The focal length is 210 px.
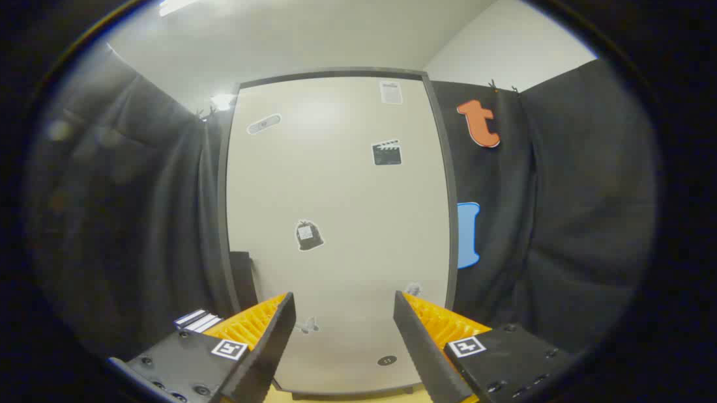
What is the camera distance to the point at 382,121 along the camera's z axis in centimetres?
31.4

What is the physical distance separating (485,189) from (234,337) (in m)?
0.760

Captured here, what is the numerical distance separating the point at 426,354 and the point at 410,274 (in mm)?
230

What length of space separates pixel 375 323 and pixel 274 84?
0.502 metres

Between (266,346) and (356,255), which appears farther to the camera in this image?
(356,255)

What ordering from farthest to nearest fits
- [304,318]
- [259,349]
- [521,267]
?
[521,267]
[304,318]
[259,349]

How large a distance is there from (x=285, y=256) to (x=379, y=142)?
23.6 centimetres

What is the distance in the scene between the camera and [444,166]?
31.2cm

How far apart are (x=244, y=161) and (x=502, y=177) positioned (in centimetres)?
74.6

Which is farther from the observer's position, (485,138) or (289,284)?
(485,138)

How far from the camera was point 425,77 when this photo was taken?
1.067ft

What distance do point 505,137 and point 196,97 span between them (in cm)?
275.0

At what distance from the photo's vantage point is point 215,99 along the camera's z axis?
1.734 meters

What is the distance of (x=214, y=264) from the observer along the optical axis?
75.6cm

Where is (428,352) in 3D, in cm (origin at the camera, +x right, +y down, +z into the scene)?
(3.4, 8.0, 7.1)

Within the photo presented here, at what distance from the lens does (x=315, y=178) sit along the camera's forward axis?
300 millimetres

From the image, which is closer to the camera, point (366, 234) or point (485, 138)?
point (366, 234)

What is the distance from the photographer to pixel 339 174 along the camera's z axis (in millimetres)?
302

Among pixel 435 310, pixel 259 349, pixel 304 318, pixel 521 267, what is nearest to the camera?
pixel 259 349

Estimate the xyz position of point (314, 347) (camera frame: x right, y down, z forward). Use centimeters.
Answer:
(-7.2, 28.3, 27.3)

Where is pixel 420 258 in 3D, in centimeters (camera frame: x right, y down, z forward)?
(9.2, 9.7, 29.8)

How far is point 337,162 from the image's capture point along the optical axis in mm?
304

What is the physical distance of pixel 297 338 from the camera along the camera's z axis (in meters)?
0.272
